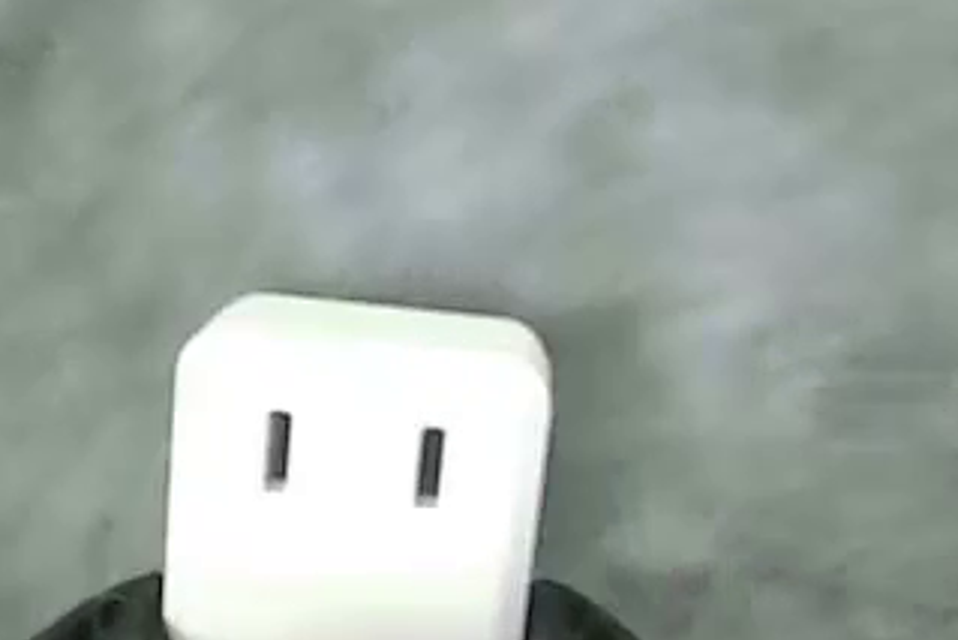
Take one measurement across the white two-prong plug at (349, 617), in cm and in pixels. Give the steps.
Real size ≈ 3.1 cm
Opposite edges: (165, 599), (520, 635)
Size in pixels = √((520 - 165)² + (635 - 599)²) = 357 px
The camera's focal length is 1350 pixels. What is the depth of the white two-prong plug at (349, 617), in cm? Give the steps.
Distance from the camera = focal length · real size / size in pixels = 1350 · 3.1 / 357 = 11.7 cm
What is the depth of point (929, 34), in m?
0.125
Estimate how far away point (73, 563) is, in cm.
13.5
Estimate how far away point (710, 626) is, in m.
0.137
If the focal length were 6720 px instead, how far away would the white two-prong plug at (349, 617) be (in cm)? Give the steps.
Distance from the camera = focal length · real size / size in pixels = 6720 · 3.1 / 357 = 58.4 cm
